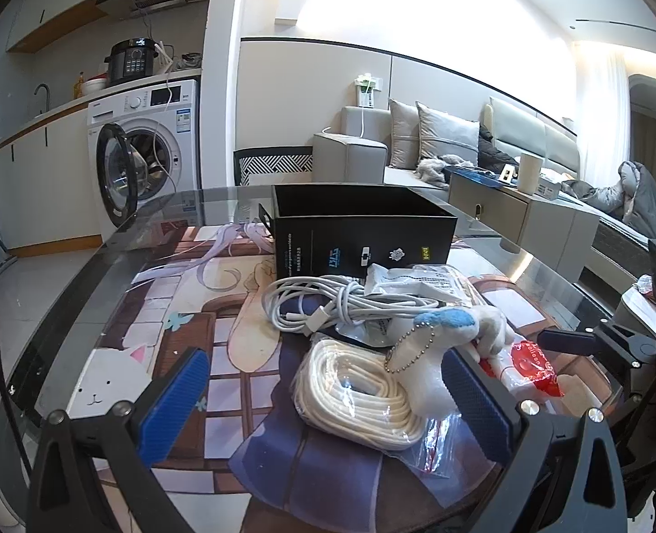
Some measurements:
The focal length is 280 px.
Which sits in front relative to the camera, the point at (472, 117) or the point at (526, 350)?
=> point at (526, 350)
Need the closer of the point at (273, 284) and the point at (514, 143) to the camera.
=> point at (273, 284)
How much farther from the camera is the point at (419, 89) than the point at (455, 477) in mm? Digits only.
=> 1558
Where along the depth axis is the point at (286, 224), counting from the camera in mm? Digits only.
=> 218
